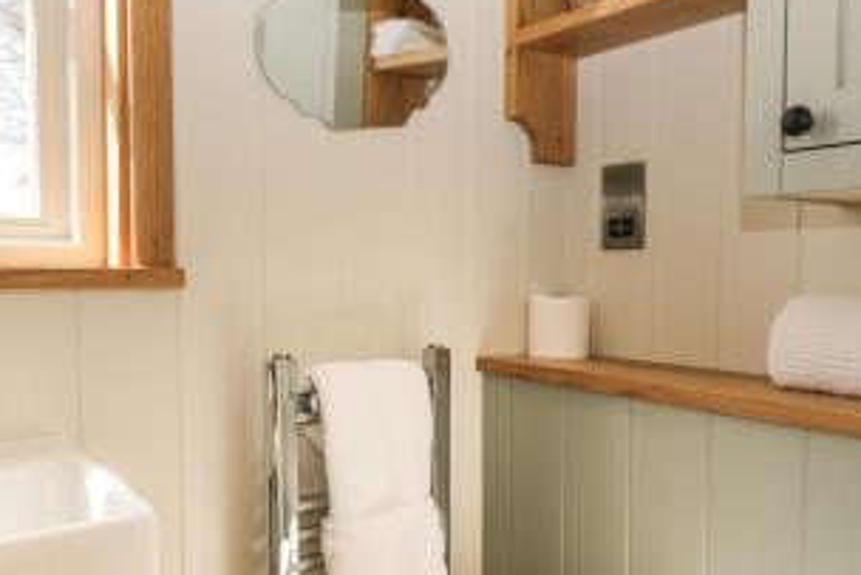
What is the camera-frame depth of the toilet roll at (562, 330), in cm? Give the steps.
Edges: (558, 294), (558, 360)
True size across the line of sight ≈ 11.5 cm
Size in pixels = 360 - 294 = 66 px
Focal length ≈ 770 px
Distance = focal length · true size / size in pixels = 770 · 11.5 / 66 = 134.2 cm
